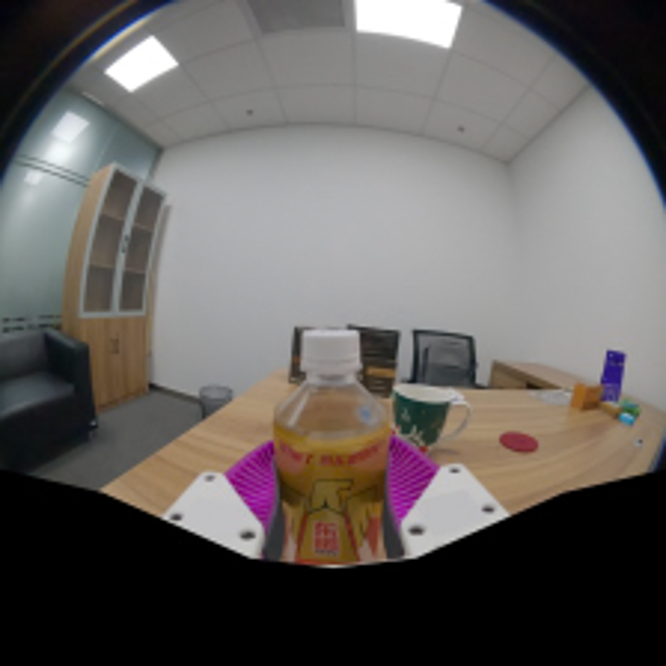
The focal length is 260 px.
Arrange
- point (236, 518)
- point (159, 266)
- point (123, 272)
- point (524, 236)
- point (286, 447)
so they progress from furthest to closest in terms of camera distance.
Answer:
1. point (159, 266)
2. point (524, 236)
3. point (123, 272)
4. point (286, 447)
5. point (236, 518)

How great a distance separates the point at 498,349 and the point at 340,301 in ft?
4.449

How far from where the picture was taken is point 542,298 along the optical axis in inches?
58.92

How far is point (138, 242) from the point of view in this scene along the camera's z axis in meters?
1.558

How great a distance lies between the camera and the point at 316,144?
1.787 m

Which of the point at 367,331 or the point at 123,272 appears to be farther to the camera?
the point at 123,272

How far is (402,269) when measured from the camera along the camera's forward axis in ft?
6.038

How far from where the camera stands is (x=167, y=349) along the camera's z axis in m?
1.982

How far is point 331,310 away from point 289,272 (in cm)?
42.4

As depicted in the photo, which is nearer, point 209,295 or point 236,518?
point 236,518

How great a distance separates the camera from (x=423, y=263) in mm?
1829

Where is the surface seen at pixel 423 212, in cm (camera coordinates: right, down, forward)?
(69.8, -93.3, 180.3)

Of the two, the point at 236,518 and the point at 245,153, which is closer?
the point at 236,518

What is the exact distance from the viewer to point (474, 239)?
5.888 feet

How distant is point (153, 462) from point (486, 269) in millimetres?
2244

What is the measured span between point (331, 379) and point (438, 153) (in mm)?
2481

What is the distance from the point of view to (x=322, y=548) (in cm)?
9.5

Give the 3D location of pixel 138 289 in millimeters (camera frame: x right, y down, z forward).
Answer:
(-1653, -351, 1696)

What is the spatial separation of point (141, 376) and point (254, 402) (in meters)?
2.095

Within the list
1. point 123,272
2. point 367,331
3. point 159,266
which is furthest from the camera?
point 159,266

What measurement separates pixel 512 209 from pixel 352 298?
1.753 meters

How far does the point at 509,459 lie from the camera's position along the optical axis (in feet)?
0.974

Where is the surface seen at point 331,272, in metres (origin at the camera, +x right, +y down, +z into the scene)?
(-0.023, -0.434, 1.865)
